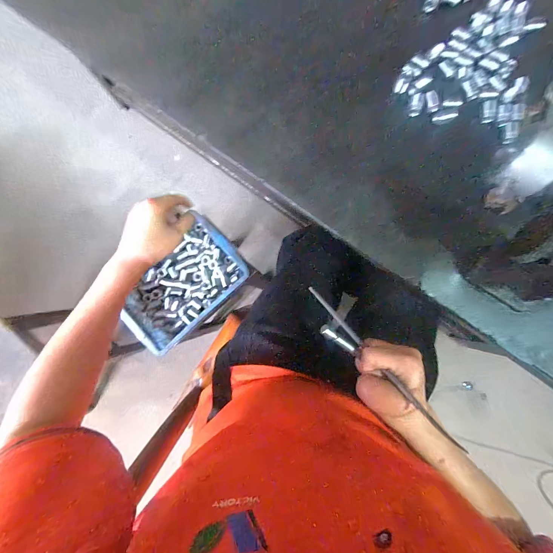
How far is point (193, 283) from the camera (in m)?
0.534
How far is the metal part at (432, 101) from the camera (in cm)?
38.5
